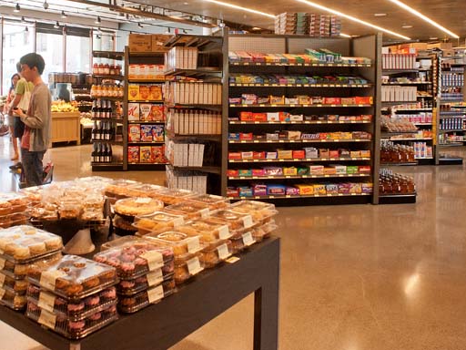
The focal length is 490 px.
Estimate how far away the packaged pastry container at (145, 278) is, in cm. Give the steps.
Endpoints: (117, 288), (173, 271)
True size ≈ 19.0 cm
Size in pixels = √((173 − 117)² + (288 − 271)²) = 59 px
Distance = focal length × true size ÷ size in pixels = 490 × 19.0 ÷ 59 = 157.8 cm
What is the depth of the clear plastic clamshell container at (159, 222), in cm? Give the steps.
Endpoints: (135, 227), (184, 216)
True size ≈ 21.3 cm
Size in pixels = √((184 − 135)² + (227 − 216)²) = 50 px
Distance = focal length × true size ÷ size in pixels = 490 × 21.3 ÷ 50 = 208.7 cm
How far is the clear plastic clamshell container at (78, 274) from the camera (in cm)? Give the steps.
Endpoints: (29, 281), (117, 276)
True size ≈ 26.1 cm
Size in pixels = √((117 − 29)² + (281 − 276)²) = 88 px
Distance = focal length × true size ÷ size in pixels = 490 × 26.1 ÷ 88 = 145.3 cm
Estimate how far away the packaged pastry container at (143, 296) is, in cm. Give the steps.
Endpoints: (118, 305), (175, 288)
True size ≈ 19.2 cm
Size in pixels = √((175 − 118)² + (305 − 288)²) = 59 px
Distance = focal length × true size ÷ size in pixels = 490 × 19.2 ÷ 59 = 159.5 cm
